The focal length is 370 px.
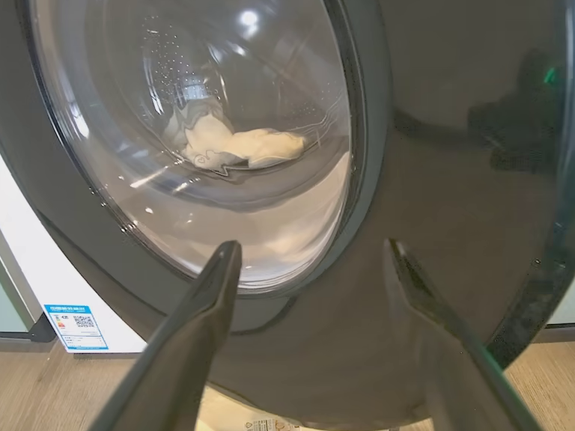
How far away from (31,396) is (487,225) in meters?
0.751

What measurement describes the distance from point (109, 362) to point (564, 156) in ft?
2.416

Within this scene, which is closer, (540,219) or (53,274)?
(540,219)

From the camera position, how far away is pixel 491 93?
0.293ft

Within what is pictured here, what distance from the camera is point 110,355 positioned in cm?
65.5

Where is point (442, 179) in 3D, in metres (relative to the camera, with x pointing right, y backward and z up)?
(0.046, -0.107, 0.010)

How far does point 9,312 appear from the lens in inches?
22.54

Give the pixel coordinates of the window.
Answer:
(194, 99)

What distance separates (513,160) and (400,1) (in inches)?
2.10

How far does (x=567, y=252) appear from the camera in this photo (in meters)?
0.090

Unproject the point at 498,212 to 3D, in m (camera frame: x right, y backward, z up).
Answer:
(0.059, -0.099, 0.001)

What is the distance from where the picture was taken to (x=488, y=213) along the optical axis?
10.1cm

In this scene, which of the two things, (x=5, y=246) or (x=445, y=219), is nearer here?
(x=445, y=219)

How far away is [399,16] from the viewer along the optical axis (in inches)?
3.79

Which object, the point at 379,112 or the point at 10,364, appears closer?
the point at 379,112

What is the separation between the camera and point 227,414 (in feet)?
1.873

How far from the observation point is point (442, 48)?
0.303 feet
